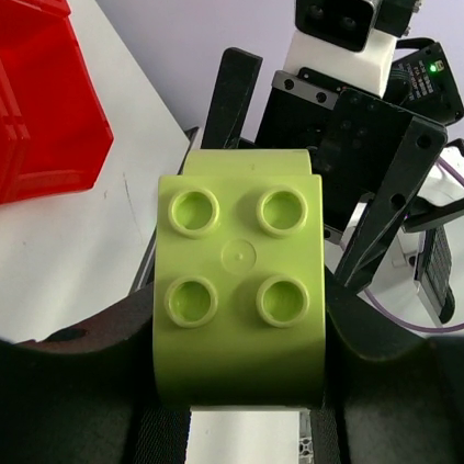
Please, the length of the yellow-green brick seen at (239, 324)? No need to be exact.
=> Roughly 6 centimetres.
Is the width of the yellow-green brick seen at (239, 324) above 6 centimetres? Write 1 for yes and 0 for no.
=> 0
